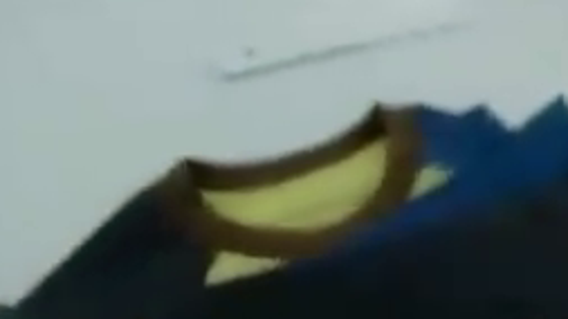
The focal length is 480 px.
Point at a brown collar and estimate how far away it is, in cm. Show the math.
Pixel: (391, 126)
Endpoints: (182, 226), (418, 160)
Span in the image = √((418 − 182)² + (226 − 160)²) = 245 px
Real span ≈ 12.8 cm
Depth = focal length × real span / span in the image = 480 × 12.8 / 245 = 25.1 cm
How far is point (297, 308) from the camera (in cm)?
17.7
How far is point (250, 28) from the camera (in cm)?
42.1
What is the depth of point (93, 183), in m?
0.25
